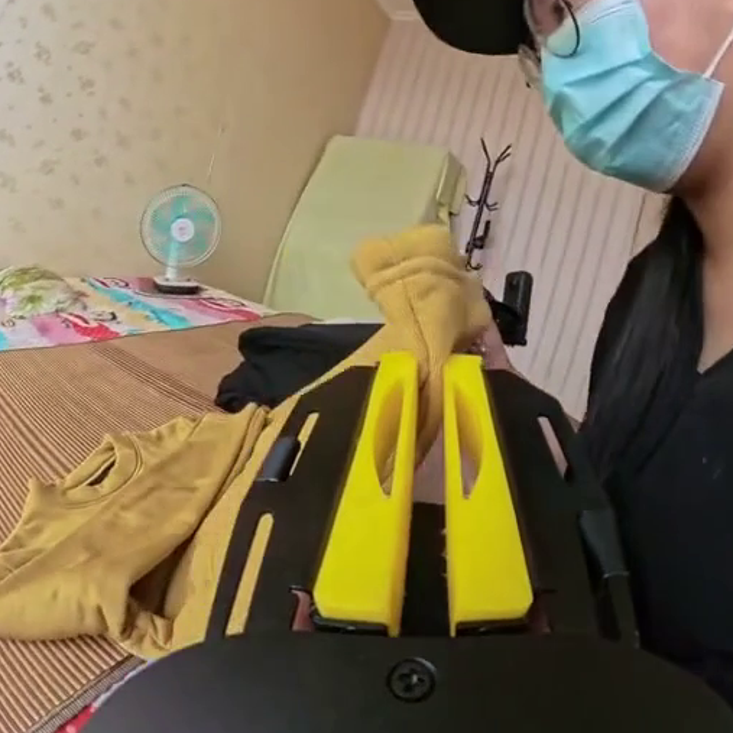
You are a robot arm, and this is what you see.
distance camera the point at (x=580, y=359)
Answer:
about 2.83 metres
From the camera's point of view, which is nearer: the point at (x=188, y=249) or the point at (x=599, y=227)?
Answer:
the point at (x=188, y=249)
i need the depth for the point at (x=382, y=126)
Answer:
about 3.12 metres
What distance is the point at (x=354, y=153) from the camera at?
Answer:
about 2.80 metres
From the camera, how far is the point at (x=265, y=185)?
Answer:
about 2.61 metres
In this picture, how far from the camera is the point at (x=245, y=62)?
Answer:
about 2.01 metres
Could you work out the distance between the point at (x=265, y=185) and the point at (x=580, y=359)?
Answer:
about 2.63 metres
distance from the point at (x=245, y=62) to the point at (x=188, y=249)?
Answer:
about 1.21 metres
